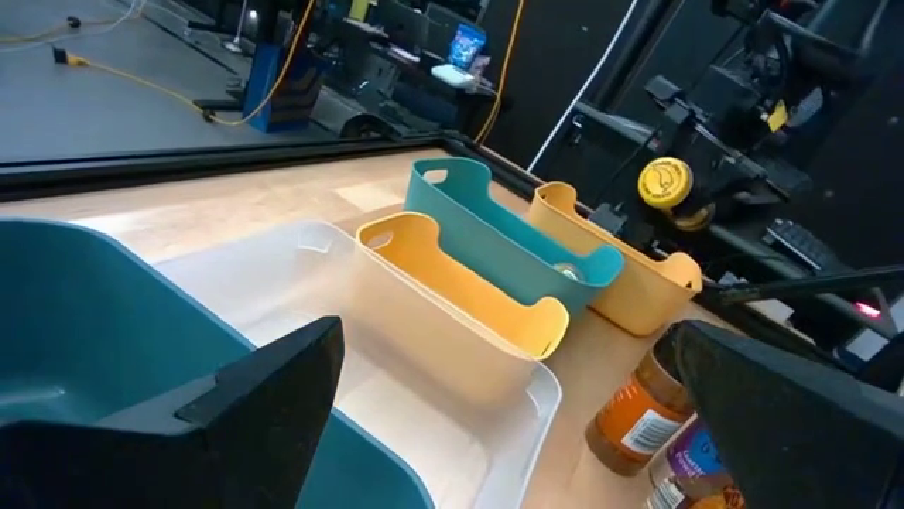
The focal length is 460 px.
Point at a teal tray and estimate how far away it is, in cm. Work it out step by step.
Location: (488, 238)
Endpoints: (411, 175), (596, 293)
Size in the image = sqrt((596 - 411)**2 + (293 - 175)**2) = 219 px
Actual size ~ 18.4 cm
Distance from the camera = focal length * actual size / size in the image = 460 * 18.4 / 219 = 38.6 cm
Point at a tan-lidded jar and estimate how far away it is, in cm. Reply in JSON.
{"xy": [647, 409], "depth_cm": 29.4}
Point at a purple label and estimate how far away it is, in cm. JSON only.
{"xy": [692, 454], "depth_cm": 29.6}
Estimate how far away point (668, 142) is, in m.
0.47
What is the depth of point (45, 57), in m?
2.37
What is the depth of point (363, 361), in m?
0.30
